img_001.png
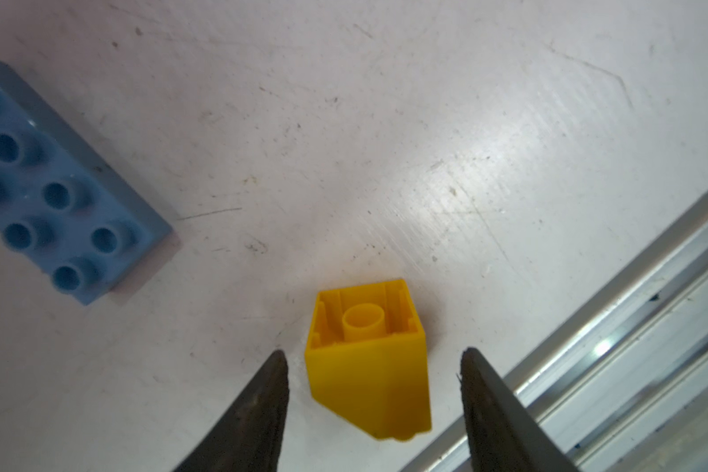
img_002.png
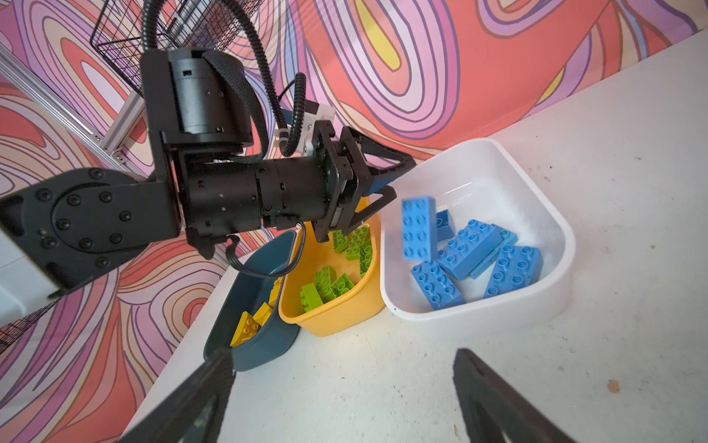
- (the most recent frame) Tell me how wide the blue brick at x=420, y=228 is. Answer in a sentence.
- The real-world width of the blue brick at x=420, y=228 is close to 4.0cm.
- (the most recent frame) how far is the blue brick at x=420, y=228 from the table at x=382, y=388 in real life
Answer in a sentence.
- From the table at x=382, y=388 to the blue brick at x=420, y=228 it is 16.6cm.
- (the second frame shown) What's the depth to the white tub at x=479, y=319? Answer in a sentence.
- The picture puts the white tub at x=479, y=319 at a depth of 20.2cm.
